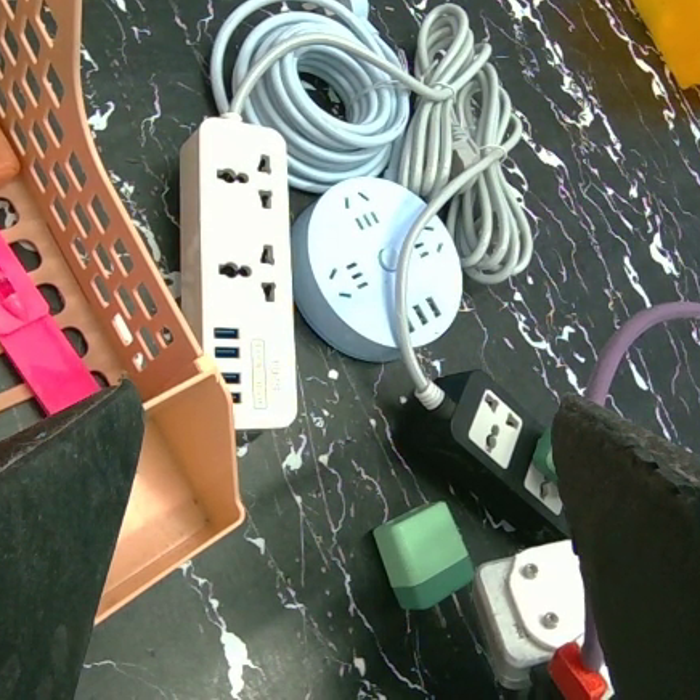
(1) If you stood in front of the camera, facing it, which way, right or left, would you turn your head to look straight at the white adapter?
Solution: left
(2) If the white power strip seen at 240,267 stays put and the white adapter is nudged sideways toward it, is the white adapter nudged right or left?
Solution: left
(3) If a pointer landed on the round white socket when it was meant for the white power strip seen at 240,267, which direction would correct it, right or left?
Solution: left
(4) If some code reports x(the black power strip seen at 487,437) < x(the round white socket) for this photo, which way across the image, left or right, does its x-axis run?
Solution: left
